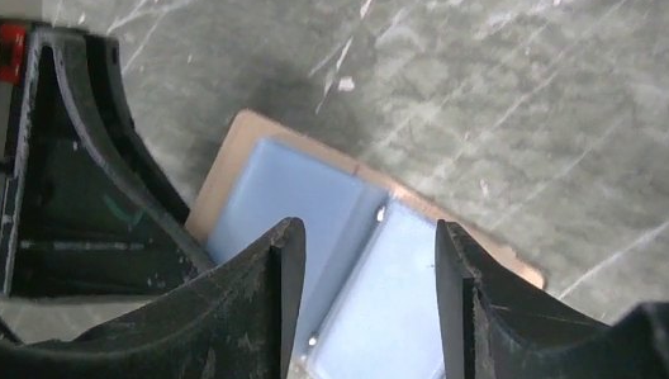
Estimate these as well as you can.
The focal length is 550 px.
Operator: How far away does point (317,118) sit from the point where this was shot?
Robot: Roughly 28.1 centimeters.
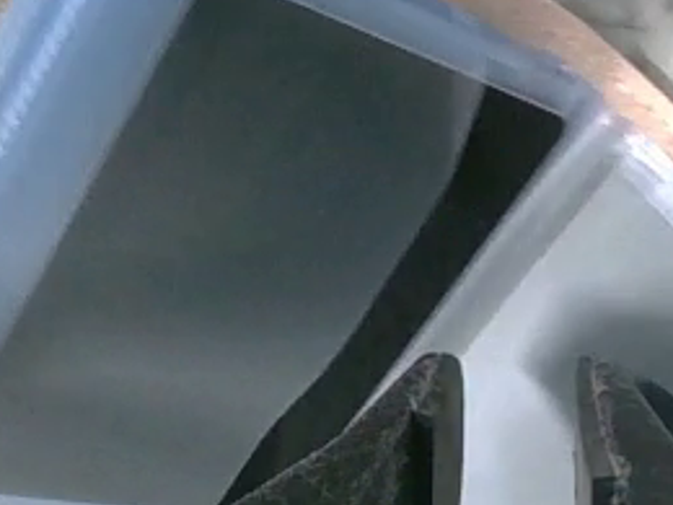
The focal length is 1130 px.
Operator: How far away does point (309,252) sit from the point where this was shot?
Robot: Roughly 15.4 centimeters.
